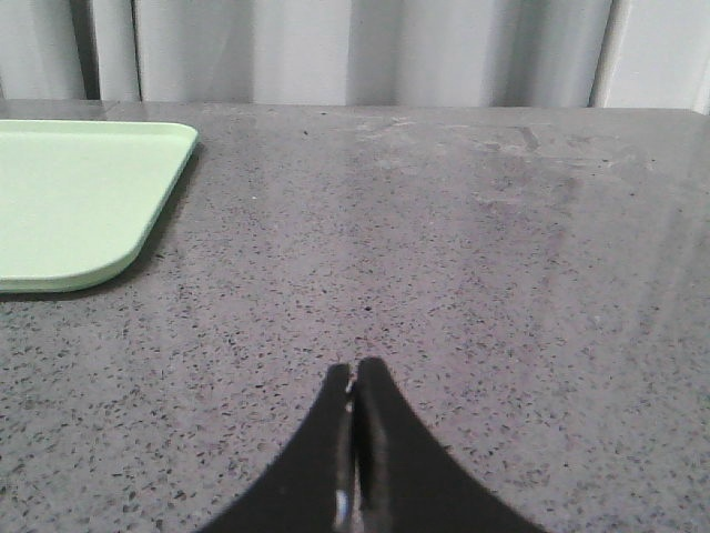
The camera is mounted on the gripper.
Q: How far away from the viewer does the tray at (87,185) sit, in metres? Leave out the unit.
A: 0.385
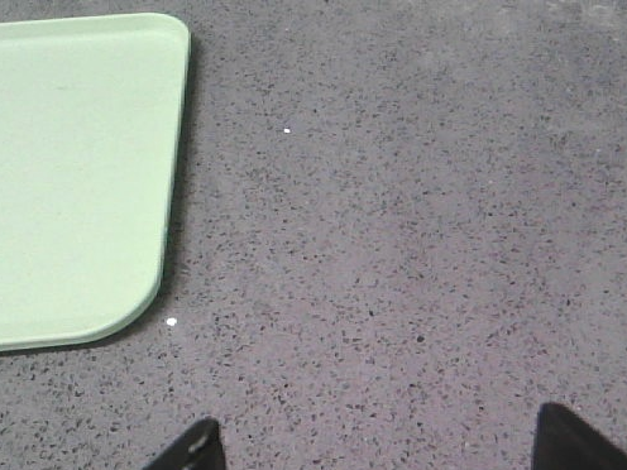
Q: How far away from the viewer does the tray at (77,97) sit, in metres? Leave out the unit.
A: 0.395
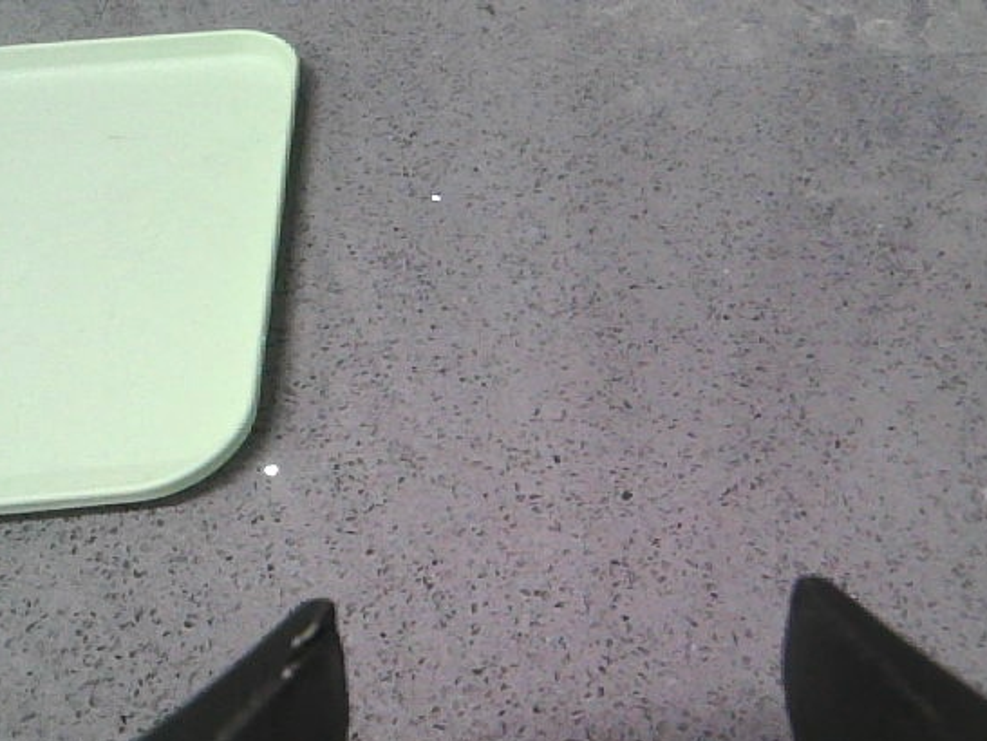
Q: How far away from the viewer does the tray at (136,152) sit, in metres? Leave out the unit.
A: 0.396
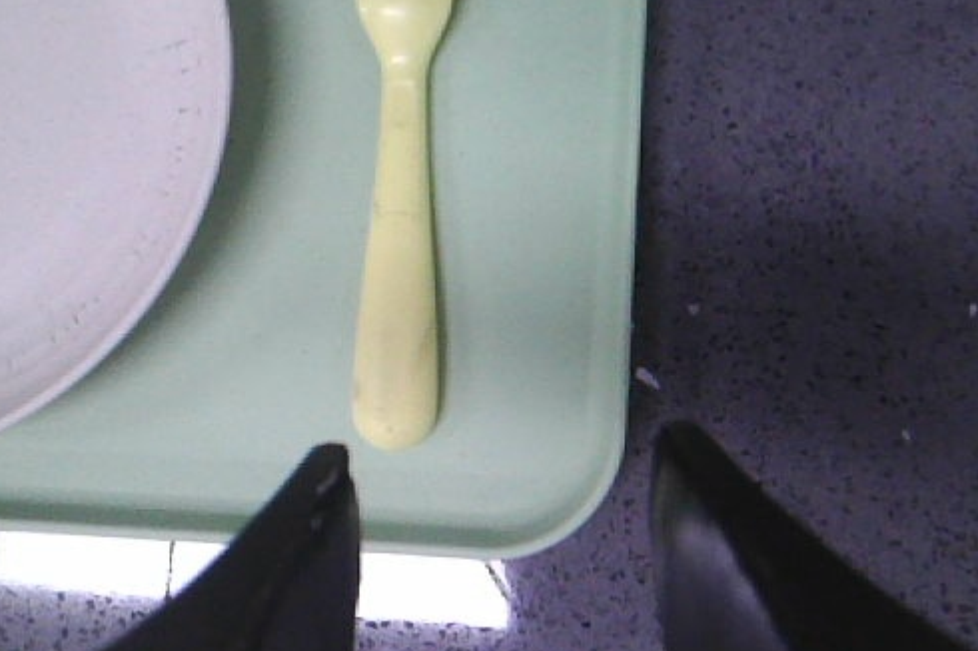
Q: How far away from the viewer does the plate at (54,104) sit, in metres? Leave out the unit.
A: 0.262
